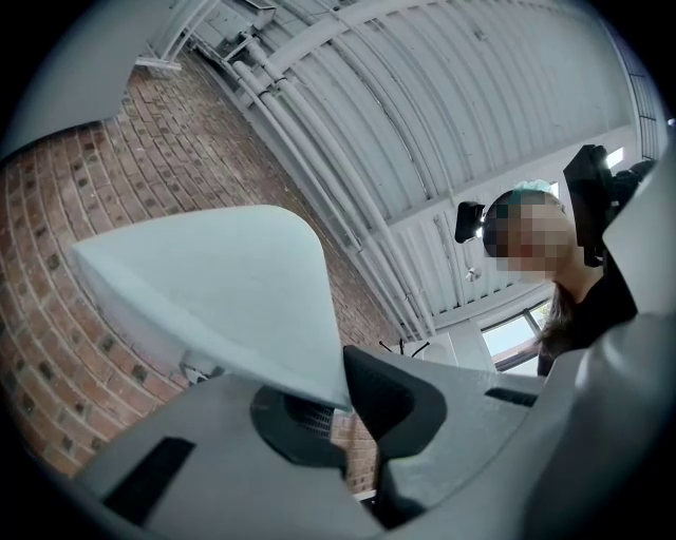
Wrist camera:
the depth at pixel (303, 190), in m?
~1.264 m.
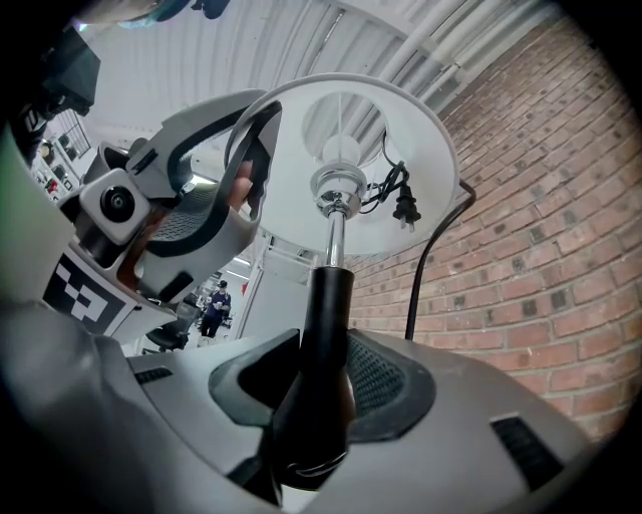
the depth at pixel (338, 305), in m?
~0.100 m.
